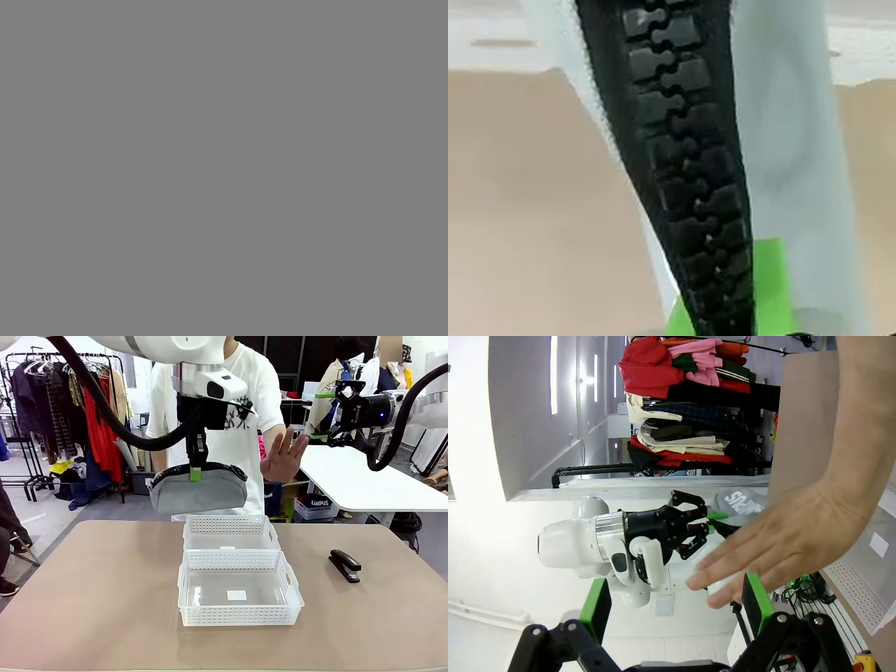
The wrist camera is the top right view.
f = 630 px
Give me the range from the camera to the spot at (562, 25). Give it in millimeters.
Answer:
111 millimeters
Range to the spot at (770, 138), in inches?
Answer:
6.3 inches
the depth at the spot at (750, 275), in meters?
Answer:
0.121 meters
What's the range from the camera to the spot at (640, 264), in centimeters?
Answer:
58.1 centimeters
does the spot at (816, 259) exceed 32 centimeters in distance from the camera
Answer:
no
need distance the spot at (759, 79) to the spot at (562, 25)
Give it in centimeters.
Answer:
5.6 centimeters
